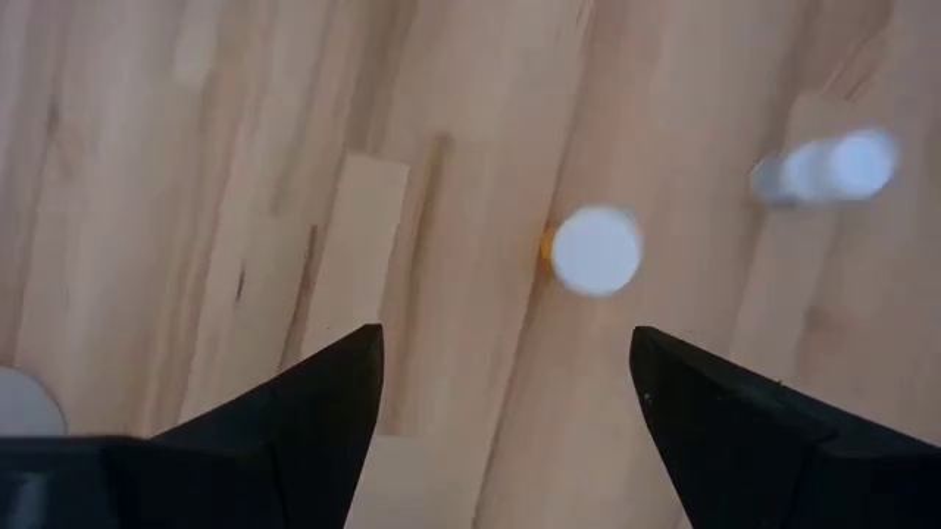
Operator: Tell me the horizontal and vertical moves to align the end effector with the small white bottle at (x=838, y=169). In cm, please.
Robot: right: 17.7 cm, up: 2.1 cm
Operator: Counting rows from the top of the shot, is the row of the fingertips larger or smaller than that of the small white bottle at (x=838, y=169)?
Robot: larger
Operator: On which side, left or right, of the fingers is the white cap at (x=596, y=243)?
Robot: right
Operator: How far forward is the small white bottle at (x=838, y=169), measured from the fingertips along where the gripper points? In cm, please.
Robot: 15.0 cm
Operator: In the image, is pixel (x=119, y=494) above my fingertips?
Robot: no
